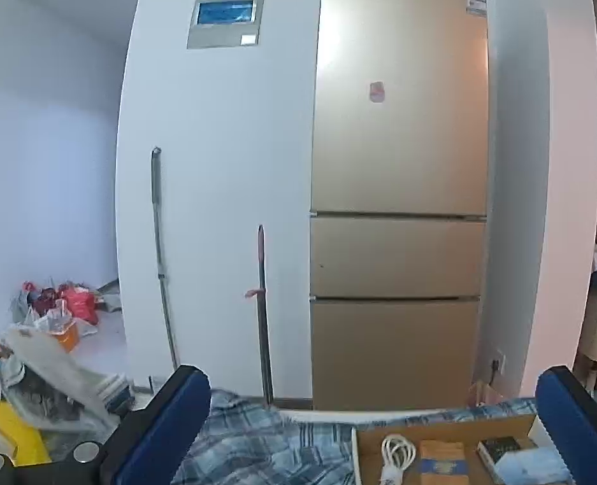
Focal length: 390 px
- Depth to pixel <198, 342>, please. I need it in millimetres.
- 1738mm, roughly.
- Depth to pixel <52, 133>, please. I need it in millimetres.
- 2603mm, roughly.
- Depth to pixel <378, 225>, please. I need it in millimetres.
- 1088mm, roughly.
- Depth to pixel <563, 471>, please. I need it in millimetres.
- 276mm, roughly.
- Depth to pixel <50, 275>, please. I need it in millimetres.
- 2696mm, roughly.
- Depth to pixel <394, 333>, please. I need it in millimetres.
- 1123mm, roughly.
